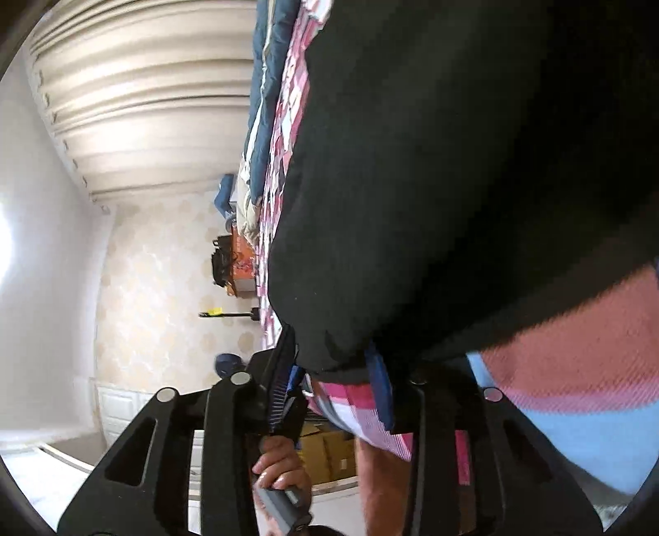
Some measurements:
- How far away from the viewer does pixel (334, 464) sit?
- About 1.48 metres.
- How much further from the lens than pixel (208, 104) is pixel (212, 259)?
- About 0.74 metres.
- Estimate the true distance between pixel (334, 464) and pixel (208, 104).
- About 2.69 metres.
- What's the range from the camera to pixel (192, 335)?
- About 1.94 metres.
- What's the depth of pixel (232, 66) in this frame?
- About 1.12 metres.
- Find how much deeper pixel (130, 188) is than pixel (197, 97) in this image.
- About 0.59 metres.
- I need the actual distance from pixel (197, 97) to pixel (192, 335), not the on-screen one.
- About 1.89 metres.
